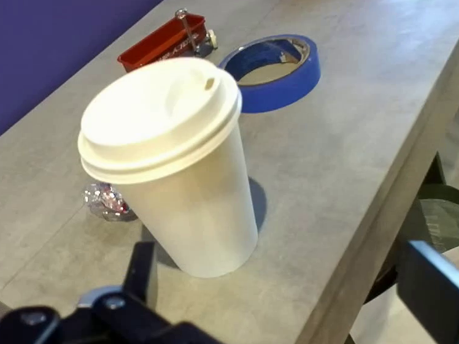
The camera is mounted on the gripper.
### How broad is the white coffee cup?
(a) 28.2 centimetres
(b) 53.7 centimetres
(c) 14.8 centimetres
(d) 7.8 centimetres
(d) 7.8 centimetres

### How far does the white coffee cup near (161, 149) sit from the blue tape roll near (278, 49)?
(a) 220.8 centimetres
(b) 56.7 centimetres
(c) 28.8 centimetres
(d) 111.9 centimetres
(c) 28.8 centimetres

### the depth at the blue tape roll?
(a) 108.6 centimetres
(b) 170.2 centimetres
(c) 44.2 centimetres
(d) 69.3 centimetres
(c) 44.2 centimetres

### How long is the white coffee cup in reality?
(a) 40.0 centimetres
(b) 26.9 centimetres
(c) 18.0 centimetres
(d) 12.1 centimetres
(d) 12.1 centimetres

